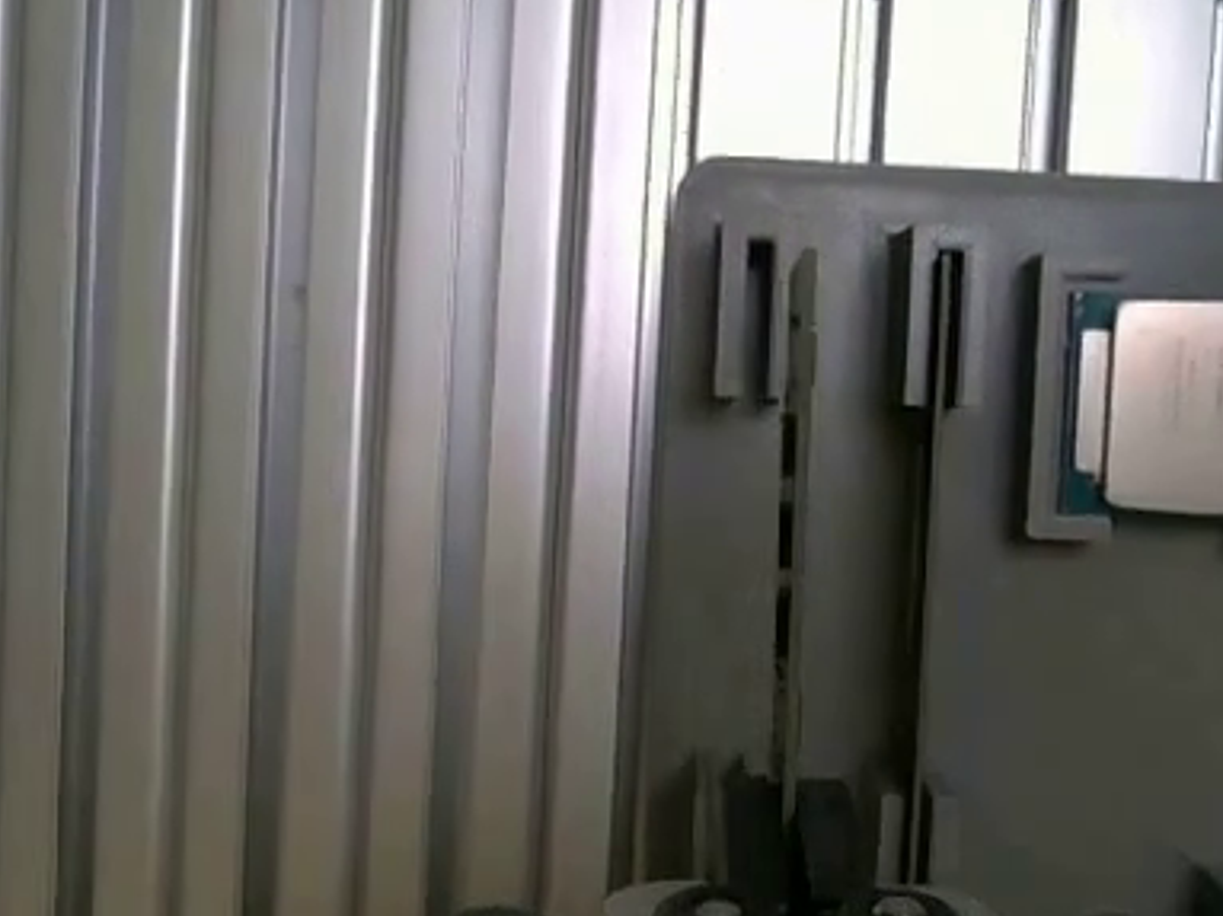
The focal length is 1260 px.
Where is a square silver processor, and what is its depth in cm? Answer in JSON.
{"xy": [1205, 371], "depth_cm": 24.7}
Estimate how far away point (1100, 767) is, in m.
0.263
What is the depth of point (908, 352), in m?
0.239
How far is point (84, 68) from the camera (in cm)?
26.3
